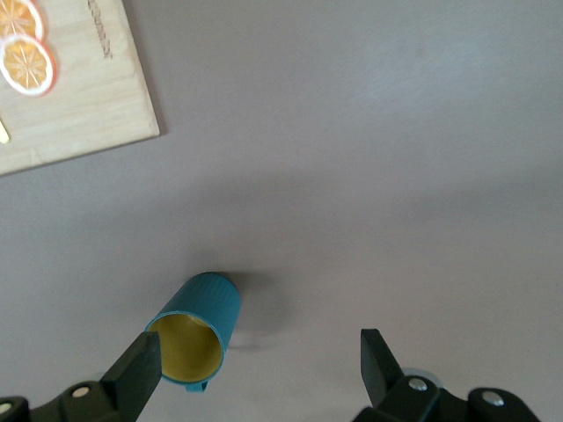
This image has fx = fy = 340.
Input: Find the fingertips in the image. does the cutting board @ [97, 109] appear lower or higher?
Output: Higher.
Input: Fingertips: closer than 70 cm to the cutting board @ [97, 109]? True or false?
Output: True.
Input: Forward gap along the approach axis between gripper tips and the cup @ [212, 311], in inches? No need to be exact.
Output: 6 in.
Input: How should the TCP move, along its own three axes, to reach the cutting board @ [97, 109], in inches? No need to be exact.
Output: 7 in to the left / 6 in up / 9 in forward.
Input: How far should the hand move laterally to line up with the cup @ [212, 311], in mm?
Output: 56 mm to the left.
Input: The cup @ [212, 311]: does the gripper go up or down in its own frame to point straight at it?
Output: Down.
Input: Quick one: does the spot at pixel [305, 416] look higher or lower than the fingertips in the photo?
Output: Lower.
